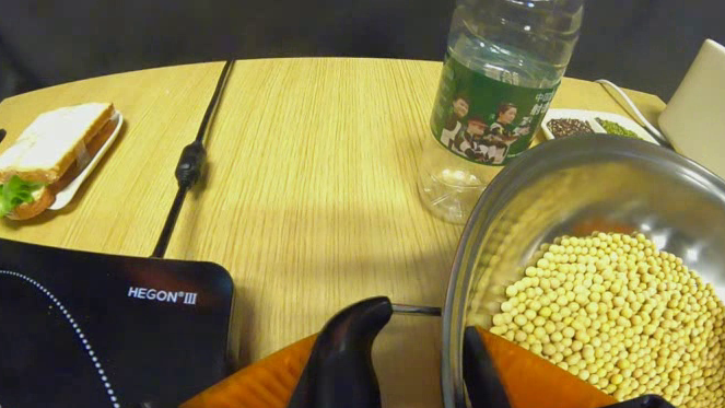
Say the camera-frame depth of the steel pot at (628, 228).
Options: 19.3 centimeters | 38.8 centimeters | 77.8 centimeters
19.3 centimeters
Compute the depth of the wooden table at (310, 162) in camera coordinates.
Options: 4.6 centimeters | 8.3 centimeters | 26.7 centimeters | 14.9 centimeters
26.7 centimeters
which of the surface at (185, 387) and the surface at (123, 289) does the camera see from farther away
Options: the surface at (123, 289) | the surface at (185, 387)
the surface at (123, 289)
